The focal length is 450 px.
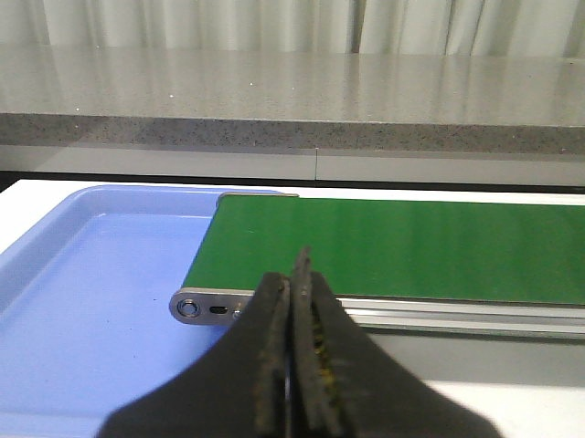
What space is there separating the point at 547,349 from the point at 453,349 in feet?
0.21

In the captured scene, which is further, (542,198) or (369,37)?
(369,37)

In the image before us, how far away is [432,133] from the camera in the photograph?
22.96 inches

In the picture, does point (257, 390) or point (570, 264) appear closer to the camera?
point (257, 390)

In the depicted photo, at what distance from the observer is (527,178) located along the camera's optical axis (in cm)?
61.8

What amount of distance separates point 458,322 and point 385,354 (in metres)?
0.25

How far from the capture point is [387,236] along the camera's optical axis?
373 mm

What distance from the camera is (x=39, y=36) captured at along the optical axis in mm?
1169

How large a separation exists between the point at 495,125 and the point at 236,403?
0.59 metres

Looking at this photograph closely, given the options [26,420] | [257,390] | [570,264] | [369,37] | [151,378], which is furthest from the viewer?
[369,37]

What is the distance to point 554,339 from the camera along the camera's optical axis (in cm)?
32.3

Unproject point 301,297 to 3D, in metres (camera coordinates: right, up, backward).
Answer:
(0.002, -0.023, -0.105)

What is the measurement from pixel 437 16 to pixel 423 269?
0.96 meters

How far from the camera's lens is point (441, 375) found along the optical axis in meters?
0.33

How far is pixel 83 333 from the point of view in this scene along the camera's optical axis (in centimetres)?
35.4

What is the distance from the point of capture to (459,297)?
0.30m

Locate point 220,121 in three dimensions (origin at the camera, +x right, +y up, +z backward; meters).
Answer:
(-0.094, 0.100, -0.584)

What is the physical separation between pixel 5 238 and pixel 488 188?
59.6cm

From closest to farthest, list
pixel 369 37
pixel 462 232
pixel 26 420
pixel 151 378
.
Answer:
pixel 26 420 < pixel 151 378 < pixel 462 232 < pixel 369 37

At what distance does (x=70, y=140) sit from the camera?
1.981 feet

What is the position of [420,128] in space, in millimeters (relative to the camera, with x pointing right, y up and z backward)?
(163, 91, -579)

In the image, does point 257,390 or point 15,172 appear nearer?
point 257,390

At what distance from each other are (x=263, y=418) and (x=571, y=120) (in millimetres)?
660
